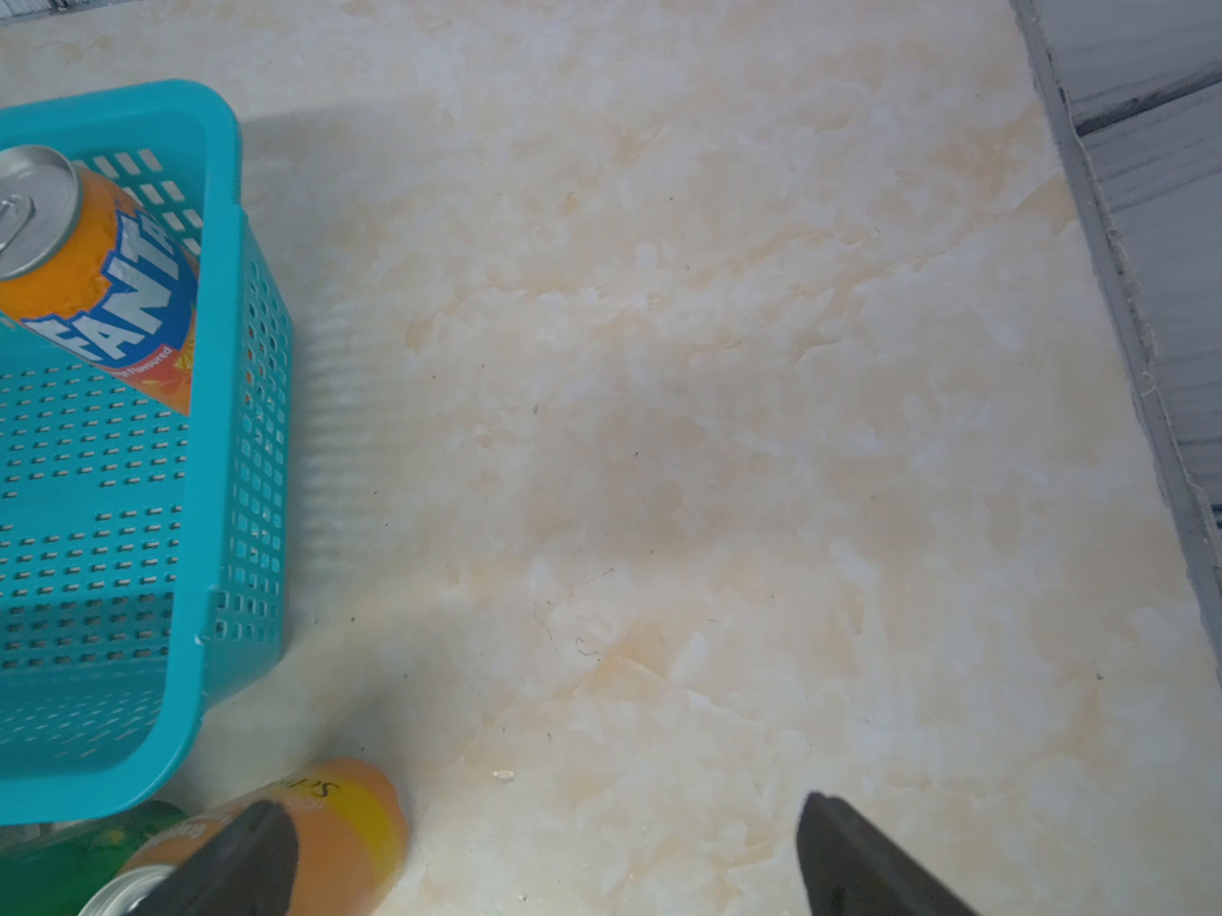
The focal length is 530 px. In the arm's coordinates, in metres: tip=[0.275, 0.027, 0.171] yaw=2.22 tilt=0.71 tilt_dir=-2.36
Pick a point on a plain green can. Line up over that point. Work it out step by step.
Plain green can: at (1, 905)
Where the gripper would land: (588, 705)
Gap right in the picture ≈ -0.190 m
Gap up in the picture ≈ -0.054 m
Picture right, in the arm's axes = (cos(yaw), sin(yaw)) = (cos(2.22), sin(2.22)) = (-0.605, 0.797)
Picture up, in the arm's axes = (-sin(yaw), cos(yaw)) = (-0.797, -0.605)
Move = gap right × picture right + gap up × picture up = -0.190 × (-0.605, 0.797) + (-0.054) × (-0.797, -0.605) = (0.158, -0.119) m
Target = tip + move = (0.275, 0.027) + (0.158, -0.119) = (0.433, -0.092) m
Length of the move = √(0.158² + (-0.119)²) = 0.198 m
Lined up already (within 0.02 m)? 0.198 ≥ 0.02, so no
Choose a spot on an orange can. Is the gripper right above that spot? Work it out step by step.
Orange can: at (70, 259)
Where the gripper would land: (588, 705)
Gap right in the picture ≈ -0.184 m
Gap up in the picture ≈ 0.152 m
Picture right, in the arm's axes = (cos(yaw), sin(yaw)) = (cos(2.22), sin(2.22)) = (-0.605, 0.797)
Picture up, in the arm's axes = (-sin(yaw), cos(yaw)) = (-0.797, -0.605)
Move = gap right × picture right + gap up × picture up = -0.184 × (-0.605, 0.797) + 0.152 × (-0.797, -0.605) = (-0.010, -0.239) m
Target = tip + move = (0.275, 0.027) + (-0.010, -0.239) = (0.265, -0.212) m
Length of the move = √((-0.010)² + (-0.239)²) = 0.239 m
Lined up (within 0.02 m)? 0.239 ≥ 0.02, so no
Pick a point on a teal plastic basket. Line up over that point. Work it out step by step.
Teal plastic basket: at (44, 532)
Where the gripper would land: (588, 705)
Gap right in the picture ≈ -0.304 m
Gap up in the picture ≈ 0.080 m
Picture right, in the arm's axes = (cos(yaw), sin(yaw)) = (cos(2.22), sin(2.22)) = (-0.605, 0.797)
Picture up, in the arm's axes = (-sin(yaw), cos(yaw)) = (-0.797, -0.605)
Move = gap right × picture right + gap up × picture up = -0.304 × (-0.605, 0.797) + 0.080 × (-0.797, -0.605) = (0.120, -0.291) m
Target = tip + move = (0.275, 0.027) + (0.120, -0.291) = (0.395, -0.264) m
Length of the move = √(0.120² + (-0.291)²) = 0.315 m
Lined up already (within 0.02 m)? 0.315 ≥ 0.02, so no
